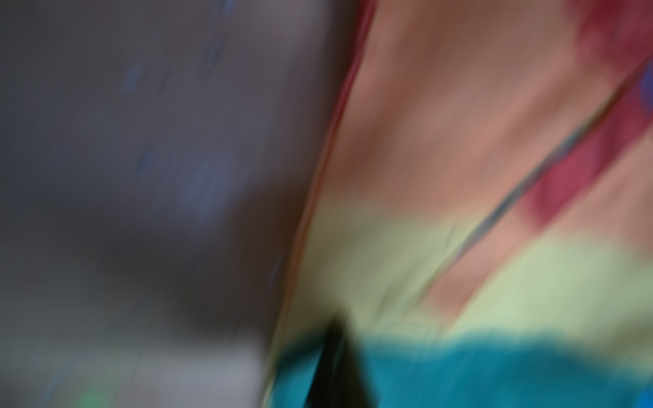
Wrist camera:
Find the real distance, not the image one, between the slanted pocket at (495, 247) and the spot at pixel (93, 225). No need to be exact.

14 cm

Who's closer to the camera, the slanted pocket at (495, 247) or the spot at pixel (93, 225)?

The spot at pixel (93, 225)

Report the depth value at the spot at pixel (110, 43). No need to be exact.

5 cm

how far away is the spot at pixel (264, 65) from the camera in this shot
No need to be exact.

6 cm

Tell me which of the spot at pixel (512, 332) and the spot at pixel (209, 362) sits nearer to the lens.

The spot at pixel (209, 362)

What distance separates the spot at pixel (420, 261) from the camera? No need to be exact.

9 cm

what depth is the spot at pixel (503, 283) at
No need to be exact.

10 cm

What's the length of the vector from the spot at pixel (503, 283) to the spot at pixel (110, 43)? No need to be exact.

15 cm

